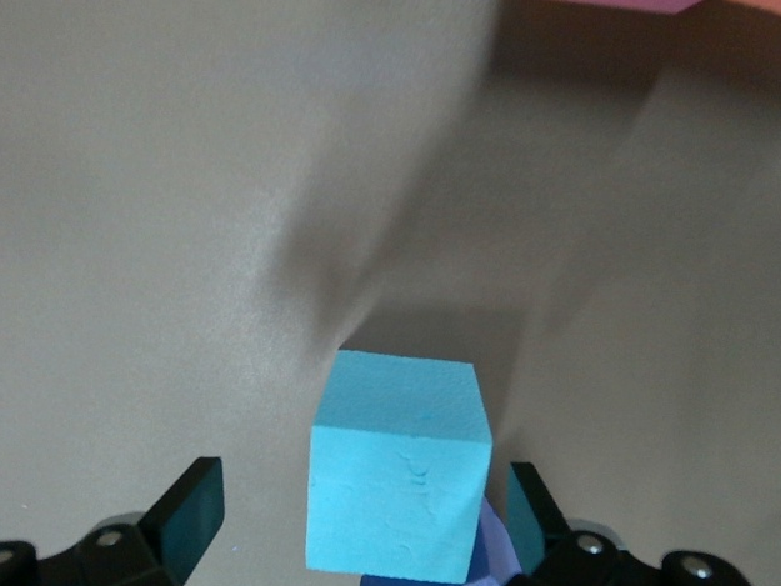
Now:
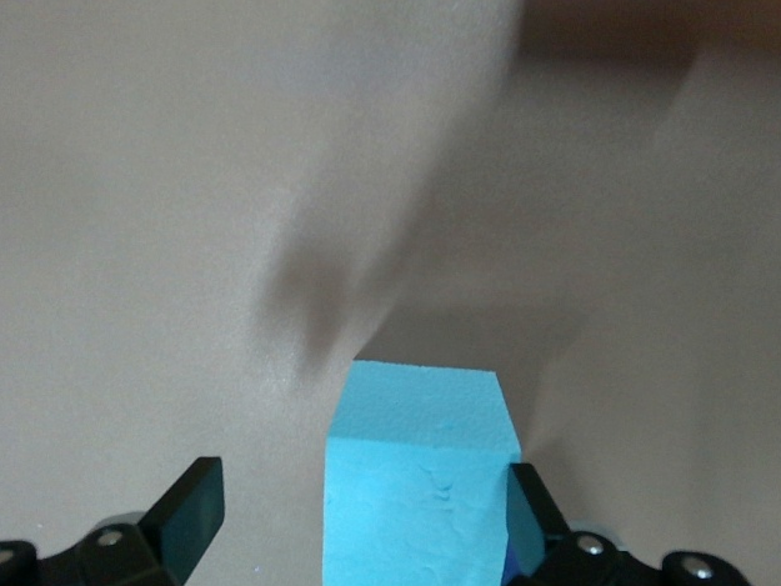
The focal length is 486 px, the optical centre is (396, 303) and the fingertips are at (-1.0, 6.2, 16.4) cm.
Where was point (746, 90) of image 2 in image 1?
[702, 114]
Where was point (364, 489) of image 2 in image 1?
[346, 474]
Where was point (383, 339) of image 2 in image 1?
[366, 330]
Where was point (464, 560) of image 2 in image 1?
[437, 539]
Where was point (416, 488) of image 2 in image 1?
[395, 474]
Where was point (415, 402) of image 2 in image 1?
[396, 393]
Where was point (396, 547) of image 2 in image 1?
[375, 527]
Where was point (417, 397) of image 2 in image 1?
[399, 388]
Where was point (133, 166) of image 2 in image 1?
[118, 165]
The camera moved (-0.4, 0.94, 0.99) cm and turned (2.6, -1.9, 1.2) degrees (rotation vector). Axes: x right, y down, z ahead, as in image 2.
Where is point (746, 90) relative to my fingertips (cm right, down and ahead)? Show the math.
Match in image 1: (702, 114)
Lens distortion: small
With the camera's turn undone = (702, 114) rotated by (-2.6, 1.9, -1.2) degrees = (716, 129)
Parallax in y = 129 - 90 = 39 px
Pixels from centre = 129 - 303 = -174 px
Depth = (focal length * move down - pixels from centre * move ahead) / parallax = (486 * 0.94 - (-174) * 0.99) / 39 = (456.84 - (-172.26)) / 39 = 629.1 / 39 = 16.1 cm
Right of the camera ≈ 11.7 cm
Down from the camera ≈ -7.2 cm
From the fingertips = (right, down, depth) - fingertips = (11.7, -7.2, 16.1) - (-1.0, 6.2, 16.4) = (12.7, -13.4, -0.3) cm
Between the fingers? no
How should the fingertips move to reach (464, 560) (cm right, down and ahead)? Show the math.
Match in image 1: (437, 539)
Lens distortion: small
With the camera's turn undone = (437, 539) rotated by (-2.6, 1.9, -1.2) degrees = (460, 567)
Parallax in y = 567 - 560 = 7 px, too small to triangulate
Estimated depth ≈ 15.1 cm
Right of the camera = (x - centre x) * depth / focal length = (464 - 396) * 15.1 / 486 = 2.1 cm
Down from the camera = (y - centre y) * depth / focal length = (560 - 303) * 15.1 / 486 = 8.0 cm
From the fingertips = (right, down, depth) - fingertips = (2.1, 8.0, 15.1) - (-1.0, 6.2, 16.4) = (3.1, 1.8, -1.3) cm
Between the fingers? maybe
